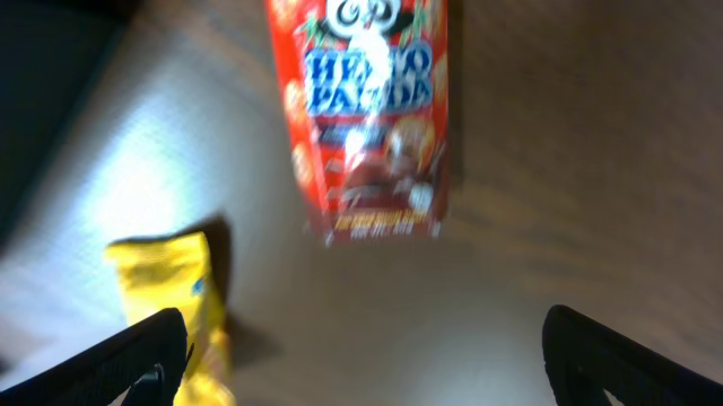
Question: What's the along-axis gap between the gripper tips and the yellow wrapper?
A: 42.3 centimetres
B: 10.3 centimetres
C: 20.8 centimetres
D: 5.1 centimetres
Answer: B

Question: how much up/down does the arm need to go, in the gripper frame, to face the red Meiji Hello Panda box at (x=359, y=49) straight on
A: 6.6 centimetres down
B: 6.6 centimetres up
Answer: B

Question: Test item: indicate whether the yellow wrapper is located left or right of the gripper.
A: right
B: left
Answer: B

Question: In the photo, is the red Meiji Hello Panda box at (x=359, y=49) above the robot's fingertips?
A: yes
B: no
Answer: A

